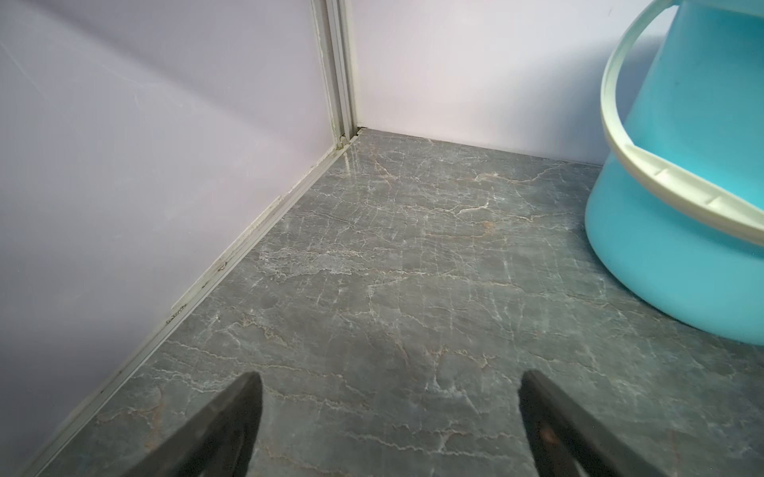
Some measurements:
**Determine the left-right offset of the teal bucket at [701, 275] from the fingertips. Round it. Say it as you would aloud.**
Eight inches right.

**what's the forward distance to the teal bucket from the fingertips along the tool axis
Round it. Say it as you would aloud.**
Three inches.

